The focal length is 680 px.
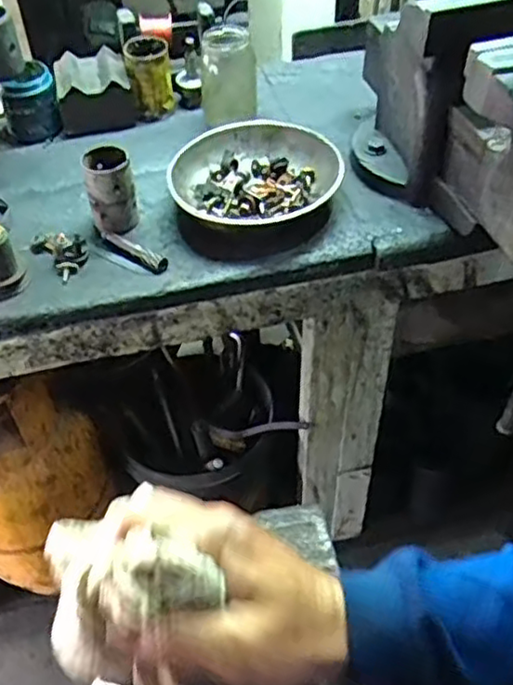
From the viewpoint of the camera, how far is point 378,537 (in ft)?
5.021

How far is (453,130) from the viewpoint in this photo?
0.896 meters

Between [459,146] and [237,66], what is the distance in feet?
1.351

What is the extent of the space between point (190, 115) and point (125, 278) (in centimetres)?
41.5

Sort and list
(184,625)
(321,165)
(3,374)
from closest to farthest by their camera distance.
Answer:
1. (184,625)
2. (3,374)
3. (321,165)

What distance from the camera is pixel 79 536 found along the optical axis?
1.103ft

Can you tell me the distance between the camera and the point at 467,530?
62.68 inches

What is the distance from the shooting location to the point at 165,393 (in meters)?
1.344

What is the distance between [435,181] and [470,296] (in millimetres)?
363

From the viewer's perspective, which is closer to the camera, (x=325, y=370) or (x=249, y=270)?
(x=249, y=270)

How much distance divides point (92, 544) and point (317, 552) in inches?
28.67

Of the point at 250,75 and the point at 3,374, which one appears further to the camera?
the point at 250,75

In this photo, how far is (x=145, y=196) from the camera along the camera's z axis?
105.9 cm

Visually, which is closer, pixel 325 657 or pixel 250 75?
pixel 325 657

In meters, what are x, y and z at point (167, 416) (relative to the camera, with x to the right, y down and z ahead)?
(-0.177, 0.148, 1.336)

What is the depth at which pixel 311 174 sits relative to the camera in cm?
103.9

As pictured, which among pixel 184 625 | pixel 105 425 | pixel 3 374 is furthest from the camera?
pixel 105 425

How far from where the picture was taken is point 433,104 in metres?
0.894

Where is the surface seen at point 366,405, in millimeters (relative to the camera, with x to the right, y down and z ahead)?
(184, 107, 1151)

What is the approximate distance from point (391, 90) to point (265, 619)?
89.6 cm

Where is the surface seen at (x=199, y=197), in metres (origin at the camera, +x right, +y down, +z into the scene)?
(-0.087, -0.216, 1.026)

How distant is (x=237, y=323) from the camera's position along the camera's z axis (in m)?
0.965

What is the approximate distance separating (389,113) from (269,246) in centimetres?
28.3
